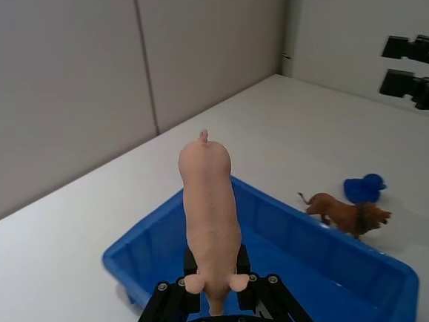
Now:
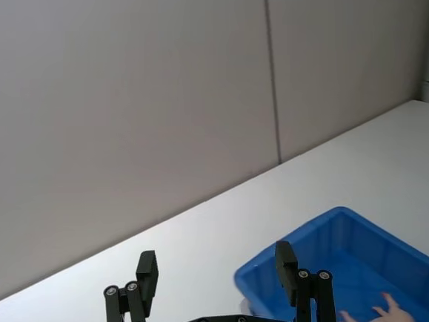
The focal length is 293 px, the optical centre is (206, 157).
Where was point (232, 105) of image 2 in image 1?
[97, 67]
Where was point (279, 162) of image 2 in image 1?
[157, 133]
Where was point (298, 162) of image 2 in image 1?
[176, 132]
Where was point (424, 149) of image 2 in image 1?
[285, 116]
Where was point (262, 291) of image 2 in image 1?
[139, 269]
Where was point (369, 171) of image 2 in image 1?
[241, 138]
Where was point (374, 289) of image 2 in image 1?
[248, 245]
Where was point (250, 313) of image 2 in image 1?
[127, 295]
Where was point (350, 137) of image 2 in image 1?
[224, 107]
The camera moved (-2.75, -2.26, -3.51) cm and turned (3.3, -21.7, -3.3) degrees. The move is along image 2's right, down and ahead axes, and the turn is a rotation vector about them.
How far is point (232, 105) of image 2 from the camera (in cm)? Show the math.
Match in image 1: (97, 67)
Lens distortion: small
With the camera's turn undone = (97, 67) rotated by (-3.3, 21.7, 3.3) degrees = (218, 87)
Disparity in y = 87 - 105 = -18 px
Pixels from centre = 87 - 157 = -70 px
Depth = (focal length * move down - pixels from centre * move ahead) / disparity = (293 * (-2.26) - (-70) * (-3.51)) / (-18) = (-662.18 - 245.7) / (-18) = -907.88 / (-18) = 50.4 cm
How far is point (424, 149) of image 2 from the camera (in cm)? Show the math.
Match in image 1: (285, 116)
Lens distortion: small
With the camera's turn undone = (285, 116) rotated by (-3.3, 21.7, 3.3) degrees = (426, 136)
Disparity in y = 136 - 149 = -13 px
Pixels from centre = 136 - 157 = -21 px
Depth = (focal length * move down - pixels from centre * move ahead) / disparity = (293 * (-2.26) - (-21) * (-3.51)) / (-13) = (-662.18 - 73.71) / (-13) = -735.89 / (-13) = 56.6 cm
